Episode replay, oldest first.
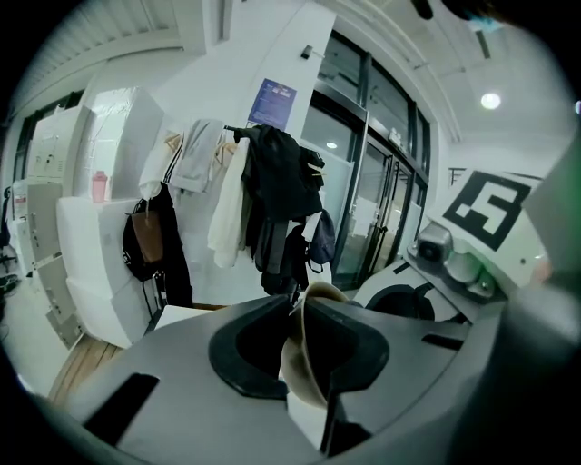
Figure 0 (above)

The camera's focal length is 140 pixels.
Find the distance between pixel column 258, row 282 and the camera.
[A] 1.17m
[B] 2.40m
[A] 1.17m
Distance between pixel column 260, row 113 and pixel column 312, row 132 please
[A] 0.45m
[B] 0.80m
[B] 0.80m
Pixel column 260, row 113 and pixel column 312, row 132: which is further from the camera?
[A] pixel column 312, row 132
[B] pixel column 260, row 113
[A] pixel column 312, row 132
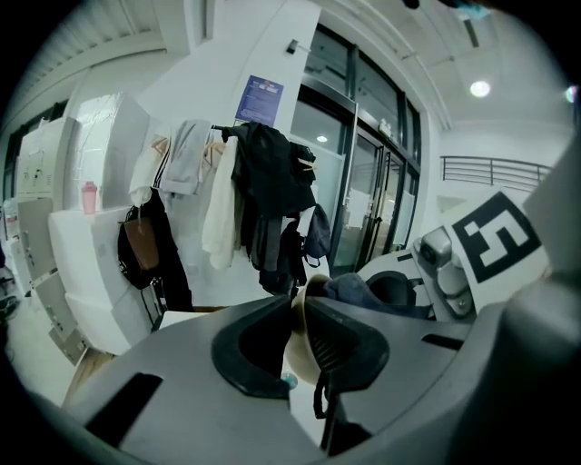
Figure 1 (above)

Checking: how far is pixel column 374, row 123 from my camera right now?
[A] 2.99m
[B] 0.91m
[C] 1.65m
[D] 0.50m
[C] 1.65m
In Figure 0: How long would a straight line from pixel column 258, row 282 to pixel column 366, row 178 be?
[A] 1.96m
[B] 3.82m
[A] 1.96m
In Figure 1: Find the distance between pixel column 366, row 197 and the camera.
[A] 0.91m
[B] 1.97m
[B] 1.97m
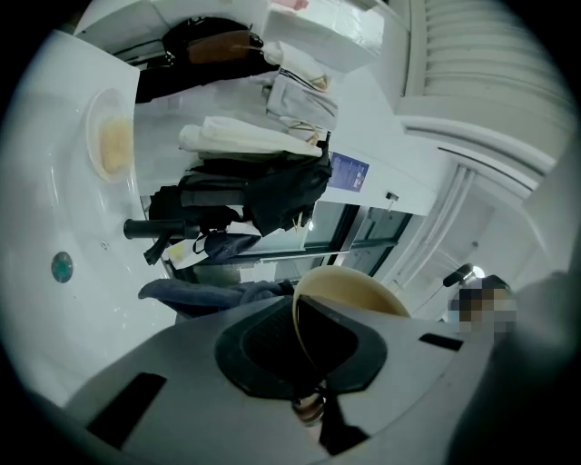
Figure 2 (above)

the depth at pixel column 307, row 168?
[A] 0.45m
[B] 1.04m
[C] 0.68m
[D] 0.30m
[C] 0.68m
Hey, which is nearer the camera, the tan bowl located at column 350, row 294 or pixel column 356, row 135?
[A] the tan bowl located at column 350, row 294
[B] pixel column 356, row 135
[A] the tan bowl located at column 350, row 294
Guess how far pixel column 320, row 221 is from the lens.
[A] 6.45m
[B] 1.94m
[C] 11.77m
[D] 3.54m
[B] 1.94m
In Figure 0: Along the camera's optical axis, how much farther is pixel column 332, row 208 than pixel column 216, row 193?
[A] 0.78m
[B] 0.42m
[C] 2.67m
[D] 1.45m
[A] 0.78m
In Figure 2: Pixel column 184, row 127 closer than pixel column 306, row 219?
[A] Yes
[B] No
[A] Yes
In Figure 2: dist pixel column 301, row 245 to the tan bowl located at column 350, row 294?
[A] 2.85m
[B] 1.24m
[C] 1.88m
[C] 1.88m
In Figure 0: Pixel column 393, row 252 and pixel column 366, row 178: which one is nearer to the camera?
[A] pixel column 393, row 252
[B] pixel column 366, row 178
[B] pixel column 366, row 178
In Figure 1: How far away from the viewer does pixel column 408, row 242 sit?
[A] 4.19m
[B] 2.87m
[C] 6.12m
[B] 2.87m
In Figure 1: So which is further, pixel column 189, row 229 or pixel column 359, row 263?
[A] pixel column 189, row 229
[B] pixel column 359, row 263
[B] pixel column 359, row 263
